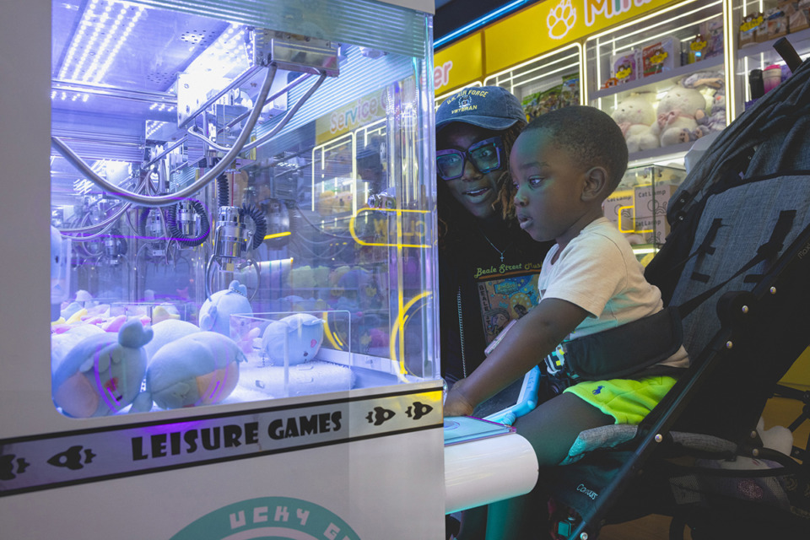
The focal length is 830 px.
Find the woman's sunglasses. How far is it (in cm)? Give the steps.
Pixel: (474, 154)
Opposite edges: (436, 168), (503, 149)
Span in the image = sqrt((503 - 436)^2 + (168 - 149)^2) = 70 px
Physical span ≈ 16.1 cm
Distance = focal length * physical span / span in the image = 830 * 16.1 / 70 = 190.9 cm
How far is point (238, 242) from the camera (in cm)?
121.8
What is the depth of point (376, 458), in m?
1.192
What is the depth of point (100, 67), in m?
1.140
